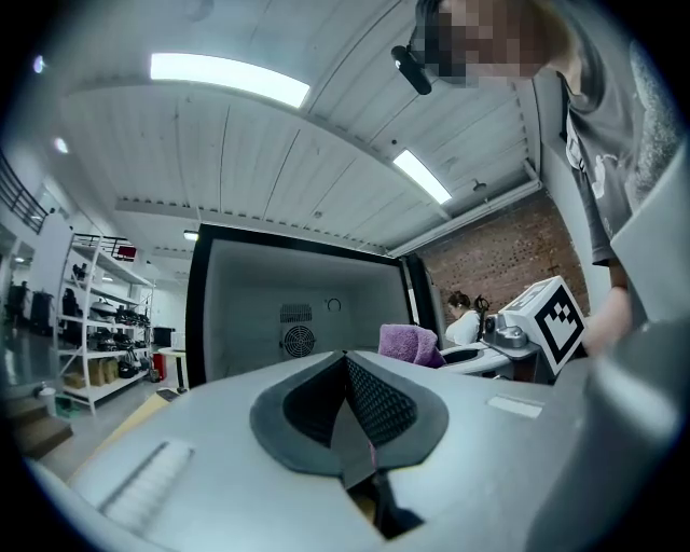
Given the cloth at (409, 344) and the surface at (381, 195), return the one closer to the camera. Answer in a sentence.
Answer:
Looking at the cloth at (409, 344) and the surface at (381, 195), the camera sits closer to the cloth at (409, 344).
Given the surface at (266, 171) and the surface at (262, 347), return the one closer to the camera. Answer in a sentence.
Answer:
Looking at the surface at (266, 171) and the surface at (262, 347), the camera sits closer to the surface at (262, 347).
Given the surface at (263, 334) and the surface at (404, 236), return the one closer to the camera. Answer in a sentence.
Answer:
Looking at the surface at (263, 334) and the surface at (404, 236), the camera sits closer to the surface at (263, 334).
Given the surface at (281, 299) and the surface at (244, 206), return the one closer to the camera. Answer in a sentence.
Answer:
Looking at the surface at (281, 299) and the surface at (244, 206), the camera sits closer to the surface at (281, 299).
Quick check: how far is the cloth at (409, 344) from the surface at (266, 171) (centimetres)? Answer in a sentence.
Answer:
The cloth at (409, 344) and the surface at (266, 171) are 223.3 cm apart.
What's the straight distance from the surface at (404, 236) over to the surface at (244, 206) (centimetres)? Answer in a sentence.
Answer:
distance from the surface at (404, 236) to the surface at (244, 206) is roughly 331.5 cm
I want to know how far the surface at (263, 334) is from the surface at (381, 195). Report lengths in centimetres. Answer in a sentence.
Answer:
distance from the surface at (263, 334) to the surface at (381, 195) is roughly 247.8 cm
